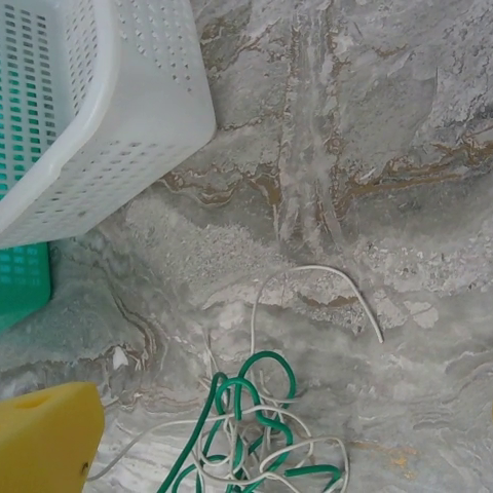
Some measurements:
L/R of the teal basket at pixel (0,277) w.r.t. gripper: Left.
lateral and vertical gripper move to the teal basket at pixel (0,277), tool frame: Left: 266mm / down: 107mm.
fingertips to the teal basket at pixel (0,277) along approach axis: 245mm.
